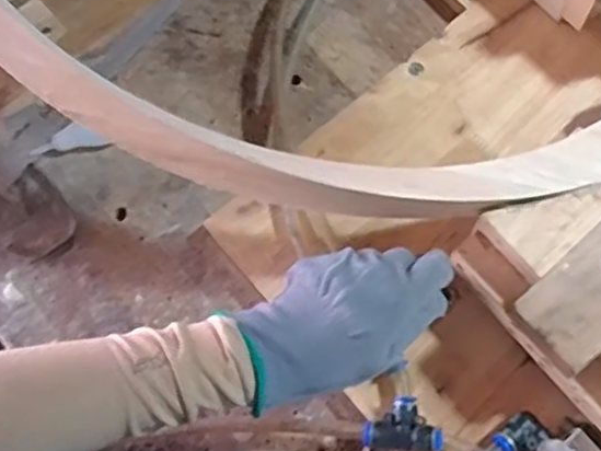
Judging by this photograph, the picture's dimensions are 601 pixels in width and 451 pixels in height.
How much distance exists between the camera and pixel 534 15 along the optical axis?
0.61 meters

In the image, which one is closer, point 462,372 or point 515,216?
point 515,216

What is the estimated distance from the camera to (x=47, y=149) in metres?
0.63

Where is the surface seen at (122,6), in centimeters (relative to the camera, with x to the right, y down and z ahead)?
(-15.3, -19.0, 64.7)

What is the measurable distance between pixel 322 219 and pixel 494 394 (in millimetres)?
183

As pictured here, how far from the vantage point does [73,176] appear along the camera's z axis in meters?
0.64

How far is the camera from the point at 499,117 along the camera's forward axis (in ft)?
1.92

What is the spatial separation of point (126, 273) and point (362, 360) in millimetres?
252

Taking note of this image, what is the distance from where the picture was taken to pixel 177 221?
2.020 ft

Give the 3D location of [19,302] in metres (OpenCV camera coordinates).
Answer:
(-0.220, 0.060, 0.609)

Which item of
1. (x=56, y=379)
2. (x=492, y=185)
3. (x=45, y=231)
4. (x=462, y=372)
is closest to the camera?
(x=56, y=379)

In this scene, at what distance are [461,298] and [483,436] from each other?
9.9 cm

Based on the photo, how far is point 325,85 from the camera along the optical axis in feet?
2.07

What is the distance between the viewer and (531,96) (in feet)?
1.92

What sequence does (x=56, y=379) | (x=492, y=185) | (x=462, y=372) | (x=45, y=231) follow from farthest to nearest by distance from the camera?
(x=45, y=231)
(x=462, y=372)
(x=492, y=185)
(x=56, y=379)

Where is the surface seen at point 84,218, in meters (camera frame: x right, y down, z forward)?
(-0.172, -0.006, 0.614)

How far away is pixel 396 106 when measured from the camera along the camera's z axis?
0.60 meters

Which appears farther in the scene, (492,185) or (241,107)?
(241,107)

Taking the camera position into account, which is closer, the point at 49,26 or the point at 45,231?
the point at 49,26

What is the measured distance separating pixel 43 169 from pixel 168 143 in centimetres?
20.3

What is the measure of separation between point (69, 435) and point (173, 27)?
1.266 ft

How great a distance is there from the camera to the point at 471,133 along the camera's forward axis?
0.58 m

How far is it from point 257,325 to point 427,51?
300 millimetres
